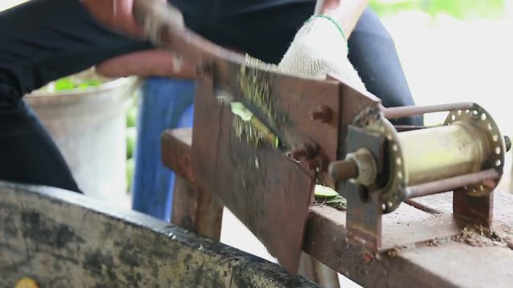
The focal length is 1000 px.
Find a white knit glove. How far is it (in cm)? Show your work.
Location: (321, 53)
Opposite edges: (294, 37), (365, 89)
Size in the image = sqrt((365 - 294)**2 + (89 - 37)**2) = 88 px
Physical size ~ 11.6 cm
Distance = focal length * physical size / size in the image = 1000 * 11.6 / 88 = 131.8 cm
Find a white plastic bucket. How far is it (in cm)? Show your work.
Location: (90, 134)
Opposite edges: (74, 89), (115, 202)
Size in the image = sqrt((115 - 74)**2 + (202 - 89)**2) = 120 px
Physical size ~ 26.2 cm
Distance = focal length * physical size / size in the image = 1000 * 26.2 / 120 = 218.3 cm
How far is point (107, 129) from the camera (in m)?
2.233
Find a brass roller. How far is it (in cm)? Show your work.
Location: (431, 158)
Opposite edges: (332, 175), (508, 148)
Size in the image = sqrt((508 - 332)**2 + (175 - 148)**2) = 178 px
Physical size ~ 19.2 cm
Distance = focal length * physical size / size in the image = 1000 * 19.2 / 178 = 107.9 cm
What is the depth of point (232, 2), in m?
1.701
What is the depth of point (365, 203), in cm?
107.2
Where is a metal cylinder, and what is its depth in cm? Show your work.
Location: (443, 152)
Opposite edges: (404, 159), (489, 143)
Size in the image = sqrt((489 - 404)**2 + (159 - 143)**2) = 86 px
Physical size ~ 9.3 cm
Distance = focal length * physical size / size in the image = 1000 * 9.3 / 86 = 108.1 cm
